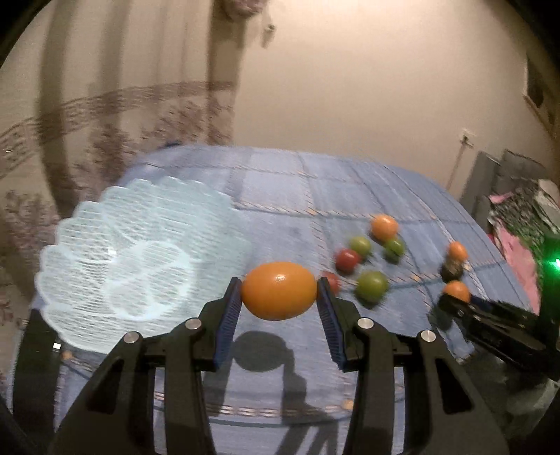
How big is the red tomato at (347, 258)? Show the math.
True size: about 2.7 cm
Edge pixels: (339, 270), (353, 250)
Size in pixels = sqrt((353 - 339)^2 + (270 - 250)^2) = 24 px
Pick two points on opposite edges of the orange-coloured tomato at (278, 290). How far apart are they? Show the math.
True size: about 3.3 cm
Edge pixels: (278, 261), (278, 320)
Size in pixels = 320 - 261 = 59 px
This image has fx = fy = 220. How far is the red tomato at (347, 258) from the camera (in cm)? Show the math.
Depth = focal length * true size / size in pixels = 220 * 2.7 / 24 = 24.8 cm
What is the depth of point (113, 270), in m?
0.186
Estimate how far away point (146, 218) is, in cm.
24.2
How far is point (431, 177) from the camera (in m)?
1.165
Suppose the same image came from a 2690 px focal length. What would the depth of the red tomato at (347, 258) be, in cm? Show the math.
Depth = focal length * true size / size in pixels = 2690 * 2.7 / 24 = 302.6 cm
